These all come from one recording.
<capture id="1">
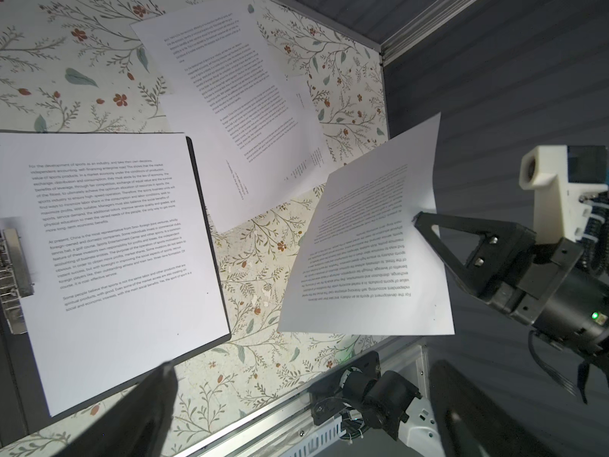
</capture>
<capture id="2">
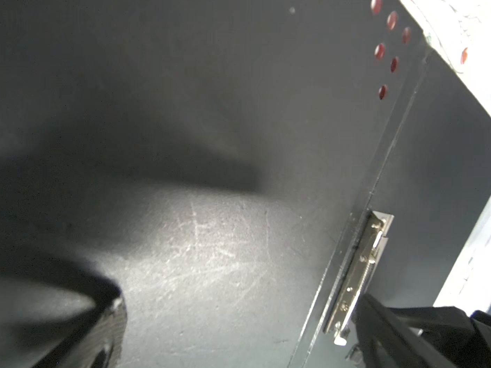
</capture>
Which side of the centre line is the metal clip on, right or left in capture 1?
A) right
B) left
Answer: B
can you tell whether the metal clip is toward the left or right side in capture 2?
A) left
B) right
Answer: B
